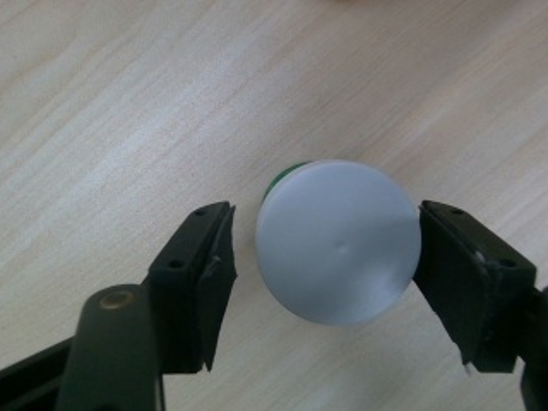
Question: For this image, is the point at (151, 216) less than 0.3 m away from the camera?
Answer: Yes.

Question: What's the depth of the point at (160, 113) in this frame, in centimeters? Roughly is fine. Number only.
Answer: 14

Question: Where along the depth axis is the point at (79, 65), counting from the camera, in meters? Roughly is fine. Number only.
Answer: 0.13

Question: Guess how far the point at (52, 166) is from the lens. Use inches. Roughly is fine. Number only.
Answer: 5

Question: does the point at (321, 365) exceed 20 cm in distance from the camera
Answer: No.

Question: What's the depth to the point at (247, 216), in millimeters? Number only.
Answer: 142

